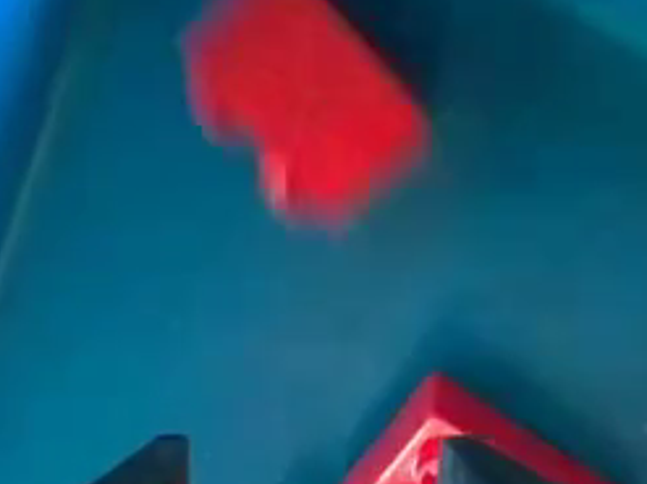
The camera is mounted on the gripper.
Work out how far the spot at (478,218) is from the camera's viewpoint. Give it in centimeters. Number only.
15.5
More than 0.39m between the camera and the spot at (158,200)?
No.
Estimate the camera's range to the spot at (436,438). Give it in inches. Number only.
5.8
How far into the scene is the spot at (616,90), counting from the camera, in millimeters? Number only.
146
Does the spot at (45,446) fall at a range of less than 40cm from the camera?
Yes.
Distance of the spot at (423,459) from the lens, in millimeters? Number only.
148
